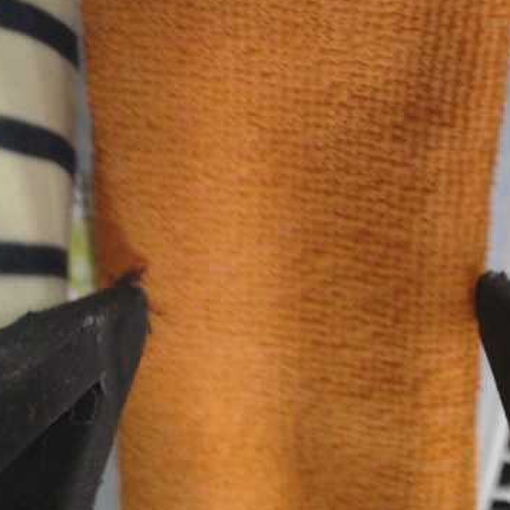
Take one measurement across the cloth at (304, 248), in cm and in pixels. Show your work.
Physical span ≈ 6.5 cm
Edges: (98, 248), (486, 248)
Span in pixels = 486 - 98 = 388 px
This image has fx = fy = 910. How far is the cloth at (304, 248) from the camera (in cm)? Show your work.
Depth = focal length × physical span / span in pixels = 910 × 6.5 / 388 = 15.2 cm
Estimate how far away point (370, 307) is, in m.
0.149
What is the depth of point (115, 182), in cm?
15.0
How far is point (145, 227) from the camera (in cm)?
14.9
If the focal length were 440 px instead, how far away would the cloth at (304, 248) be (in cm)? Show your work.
Depth = focal length × physical span / span in pixels = 440 × 6.5 / 388 = 7.4 cm
